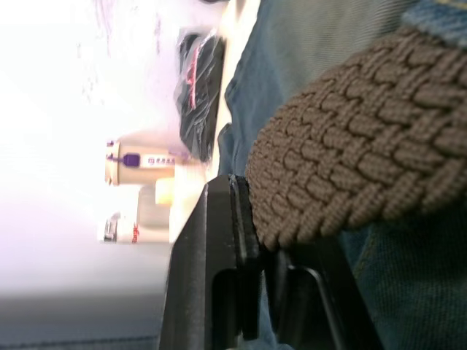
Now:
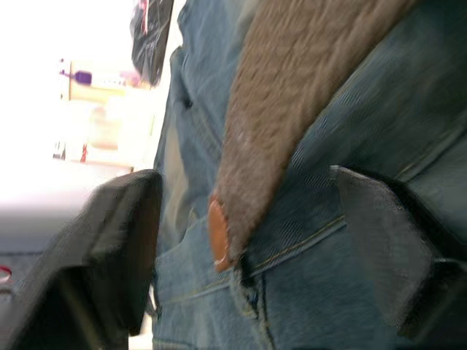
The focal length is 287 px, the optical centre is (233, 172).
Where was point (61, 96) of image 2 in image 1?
[110, 181]
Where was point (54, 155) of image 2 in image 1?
[105, 238]
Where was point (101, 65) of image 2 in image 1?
[149, 144]
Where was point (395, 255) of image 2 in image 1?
on the gripper
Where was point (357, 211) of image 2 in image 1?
on the gripper
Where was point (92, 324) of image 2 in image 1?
on the gripper
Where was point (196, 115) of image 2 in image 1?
hidden
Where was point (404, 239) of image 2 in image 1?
on the gripper
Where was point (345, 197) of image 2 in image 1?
on the gripper
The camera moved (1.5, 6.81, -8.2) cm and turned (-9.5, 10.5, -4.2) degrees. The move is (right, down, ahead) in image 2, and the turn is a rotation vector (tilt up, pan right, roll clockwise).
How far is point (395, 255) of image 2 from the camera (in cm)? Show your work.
In image 1: it moves with the camera, so can't triangulate
Depth by eye ≈ 6.9 cm
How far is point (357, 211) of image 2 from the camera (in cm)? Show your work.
In image 1: it moves with the camera, so can't triangulate
Depth by eye ≈ 8.6 cm
